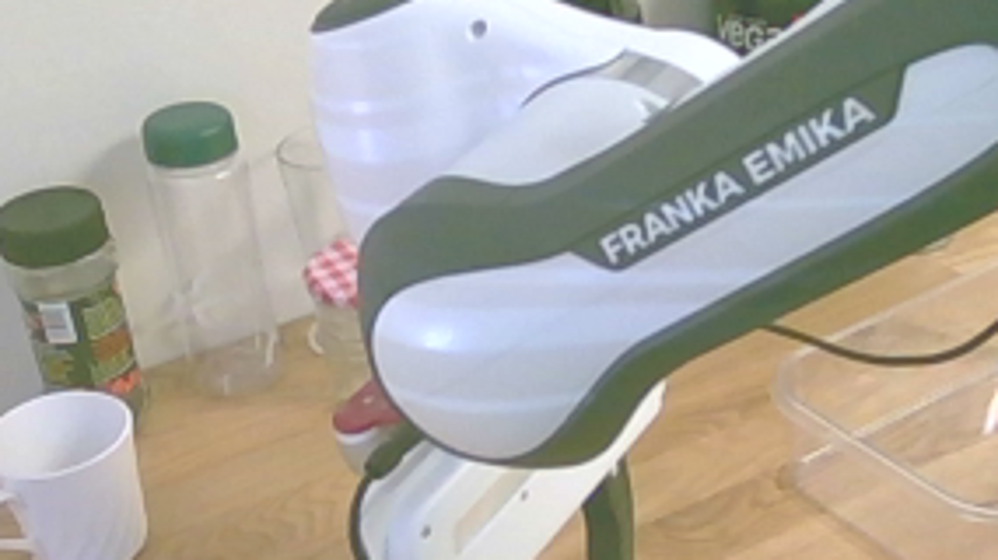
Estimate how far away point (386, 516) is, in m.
0.54
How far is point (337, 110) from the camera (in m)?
0.49
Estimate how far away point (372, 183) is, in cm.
50.3
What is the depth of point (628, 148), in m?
0.36
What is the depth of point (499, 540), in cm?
58.5
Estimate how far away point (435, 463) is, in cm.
55.7
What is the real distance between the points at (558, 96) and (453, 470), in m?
0.16
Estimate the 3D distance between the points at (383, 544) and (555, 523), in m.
0.10
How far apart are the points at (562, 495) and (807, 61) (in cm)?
31.7
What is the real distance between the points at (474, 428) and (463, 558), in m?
0.16
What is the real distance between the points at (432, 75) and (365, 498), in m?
0.16
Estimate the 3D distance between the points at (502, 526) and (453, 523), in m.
0.03
